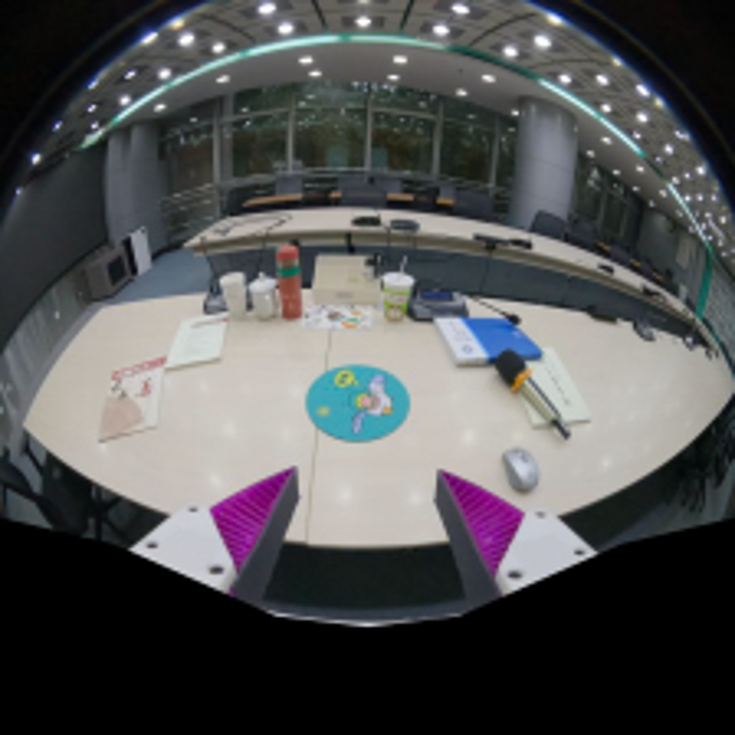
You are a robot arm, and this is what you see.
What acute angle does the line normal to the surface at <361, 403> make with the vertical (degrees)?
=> 1 deg
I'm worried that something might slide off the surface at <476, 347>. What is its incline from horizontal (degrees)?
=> 1 deg
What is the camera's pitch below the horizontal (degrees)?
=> 41 deg
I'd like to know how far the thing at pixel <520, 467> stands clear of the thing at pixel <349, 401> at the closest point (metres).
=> 0.216 m
